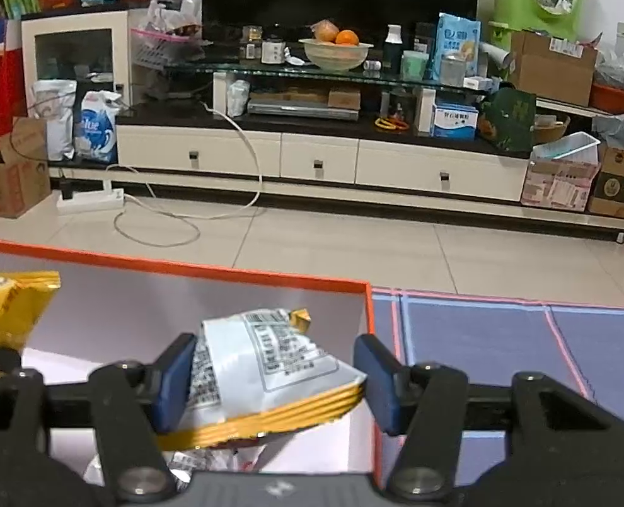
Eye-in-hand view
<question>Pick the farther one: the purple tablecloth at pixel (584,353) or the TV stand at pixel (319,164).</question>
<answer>the TV stand</answer>
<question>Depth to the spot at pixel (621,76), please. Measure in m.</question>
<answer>1.30 m</answer>
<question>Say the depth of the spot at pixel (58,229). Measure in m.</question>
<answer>1.32 m</answer>
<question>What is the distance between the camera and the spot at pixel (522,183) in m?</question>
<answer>1.42 m</answer>
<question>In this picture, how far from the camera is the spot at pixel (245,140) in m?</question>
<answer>1.42 m</answer>
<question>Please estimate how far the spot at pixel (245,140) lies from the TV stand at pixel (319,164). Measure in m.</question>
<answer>0.24 m</answer>
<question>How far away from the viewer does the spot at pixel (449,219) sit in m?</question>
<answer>1.55 m</answer>
